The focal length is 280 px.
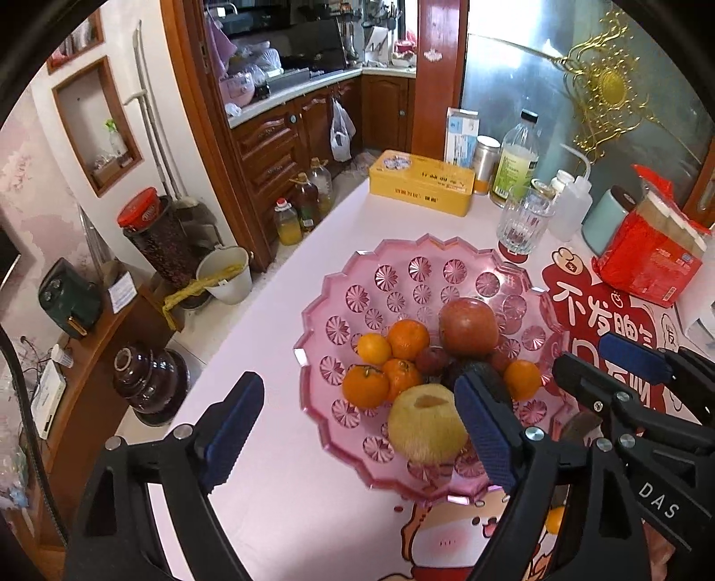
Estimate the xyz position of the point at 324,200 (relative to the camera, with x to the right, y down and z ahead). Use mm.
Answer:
(-178, -588, 1502)

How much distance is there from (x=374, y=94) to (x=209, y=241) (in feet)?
4.877

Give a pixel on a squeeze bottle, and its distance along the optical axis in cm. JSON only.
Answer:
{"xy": [570, 206], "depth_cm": 35.3}

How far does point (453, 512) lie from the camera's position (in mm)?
199

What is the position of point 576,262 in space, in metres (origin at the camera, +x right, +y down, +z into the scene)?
(0.400, -0.074, 0.375)

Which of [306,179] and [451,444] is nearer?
[451,444]

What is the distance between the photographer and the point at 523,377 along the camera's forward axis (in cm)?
21.3

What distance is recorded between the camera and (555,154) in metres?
0.400

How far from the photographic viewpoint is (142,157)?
824 mm

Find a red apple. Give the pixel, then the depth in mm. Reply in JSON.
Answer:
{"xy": [468, 322], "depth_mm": 251}

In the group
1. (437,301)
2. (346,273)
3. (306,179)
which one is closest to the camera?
(346,273)

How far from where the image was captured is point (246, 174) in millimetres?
1050

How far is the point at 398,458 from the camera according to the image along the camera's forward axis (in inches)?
7.87

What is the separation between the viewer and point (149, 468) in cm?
5.6

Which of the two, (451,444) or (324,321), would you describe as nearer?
(451,444)

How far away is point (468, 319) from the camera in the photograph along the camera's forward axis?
0.827 feet

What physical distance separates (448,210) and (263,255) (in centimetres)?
105.8

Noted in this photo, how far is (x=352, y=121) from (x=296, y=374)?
1.893 metres

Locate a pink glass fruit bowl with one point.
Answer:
(402, 277)

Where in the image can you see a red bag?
(653, 255)

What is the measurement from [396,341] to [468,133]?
1.459 feet

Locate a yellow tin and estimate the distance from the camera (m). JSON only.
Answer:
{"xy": [420, 188], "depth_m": 0.427}

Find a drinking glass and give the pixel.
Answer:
(523, 221)
